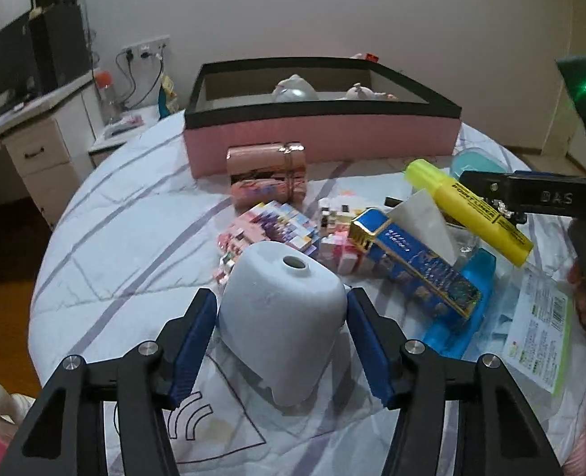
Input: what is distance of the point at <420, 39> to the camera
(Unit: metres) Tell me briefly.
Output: 1.160 m or so.
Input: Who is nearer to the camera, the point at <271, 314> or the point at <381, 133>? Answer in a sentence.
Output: The point at <271, 314> is closest.
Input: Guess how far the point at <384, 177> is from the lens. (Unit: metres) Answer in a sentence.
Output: I'd estimate 0.228 m.
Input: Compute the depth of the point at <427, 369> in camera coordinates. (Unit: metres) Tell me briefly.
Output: Roughly 0.066 m from the viewpoint.
